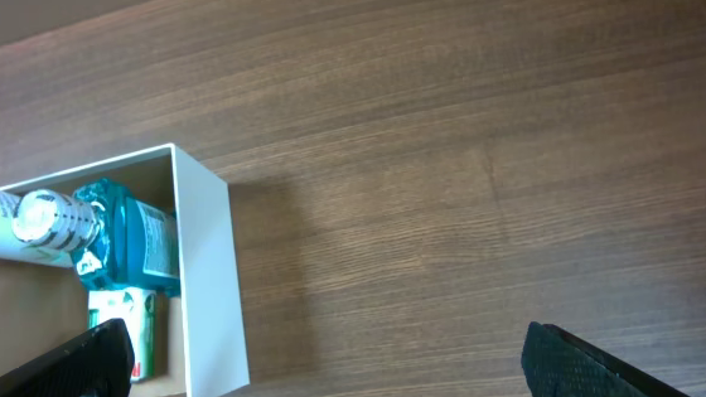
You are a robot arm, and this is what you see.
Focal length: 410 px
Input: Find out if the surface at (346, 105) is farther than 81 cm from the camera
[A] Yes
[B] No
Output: B
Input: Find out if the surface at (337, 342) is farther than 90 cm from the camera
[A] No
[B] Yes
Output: A
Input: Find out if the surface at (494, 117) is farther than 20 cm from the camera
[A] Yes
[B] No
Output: A
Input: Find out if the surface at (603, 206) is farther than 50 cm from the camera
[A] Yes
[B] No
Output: B
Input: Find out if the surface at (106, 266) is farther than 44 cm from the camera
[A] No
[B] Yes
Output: A
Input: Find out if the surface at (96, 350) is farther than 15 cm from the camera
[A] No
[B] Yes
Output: A
